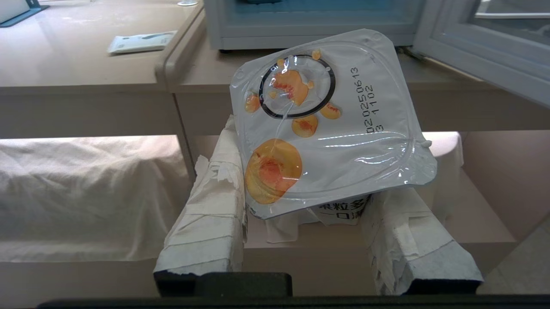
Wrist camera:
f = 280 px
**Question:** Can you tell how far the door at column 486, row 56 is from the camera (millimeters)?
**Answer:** 365 millimeters

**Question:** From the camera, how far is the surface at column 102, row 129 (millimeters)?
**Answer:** 472 millimeters

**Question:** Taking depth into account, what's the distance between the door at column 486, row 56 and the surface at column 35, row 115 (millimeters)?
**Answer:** 676 millimeters

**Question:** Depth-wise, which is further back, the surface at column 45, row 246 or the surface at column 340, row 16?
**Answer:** the surface at column 45, row 246

